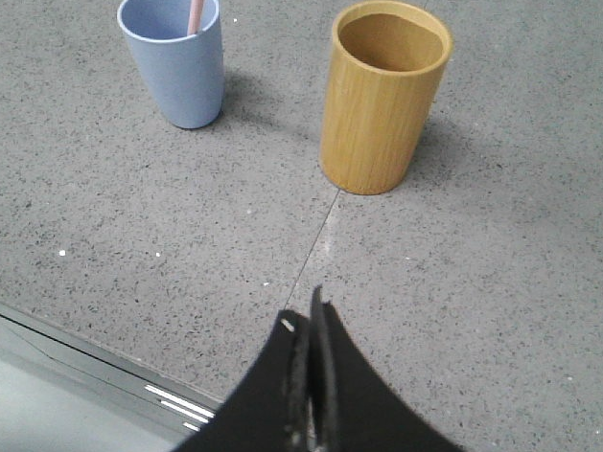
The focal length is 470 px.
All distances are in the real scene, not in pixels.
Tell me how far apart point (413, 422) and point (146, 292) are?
0.31 meters

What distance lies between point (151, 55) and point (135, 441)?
0.94 metres

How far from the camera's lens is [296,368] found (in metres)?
0.09

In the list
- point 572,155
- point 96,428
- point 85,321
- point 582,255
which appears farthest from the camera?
point 96,428

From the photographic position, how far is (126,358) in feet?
1.07

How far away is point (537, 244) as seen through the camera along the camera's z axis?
1.264 feet

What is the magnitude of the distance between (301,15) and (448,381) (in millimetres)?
422

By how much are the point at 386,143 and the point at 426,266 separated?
0.10m

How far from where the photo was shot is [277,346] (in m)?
0.09

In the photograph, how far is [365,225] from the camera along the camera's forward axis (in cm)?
39.0

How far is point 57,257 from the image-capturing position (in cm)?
36.6

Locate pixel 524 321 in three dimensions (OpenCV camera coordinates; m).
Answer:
(0.163, 0.069, 0.349)

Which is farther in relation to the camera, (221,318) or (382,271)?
(382,271)

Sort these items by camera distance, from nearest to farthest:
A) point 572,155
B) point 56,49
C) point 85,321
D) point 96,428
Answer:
1. point 85,321
2. point 572,155
3. point 56,49
4. point 96,428

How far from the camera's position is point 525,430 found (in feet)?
1.01

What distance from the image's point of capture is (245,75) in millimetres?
485

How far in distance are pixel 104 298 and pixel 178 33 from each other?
0.24m

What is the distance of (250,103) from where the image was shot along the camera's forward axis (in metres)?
0.46

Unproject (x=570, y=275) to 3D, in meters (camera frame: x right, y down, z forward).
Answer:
(0.208, 0.038, 0.371)

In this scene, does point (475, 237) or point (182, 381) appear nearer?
point (182, 381)

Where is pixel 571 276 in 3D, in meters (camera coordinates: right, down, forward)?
(0.209, 0.039, 0.370)

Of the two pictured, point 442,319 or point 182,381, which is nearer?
point 182,381

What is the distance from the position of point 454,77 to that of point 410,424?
48.5 cm
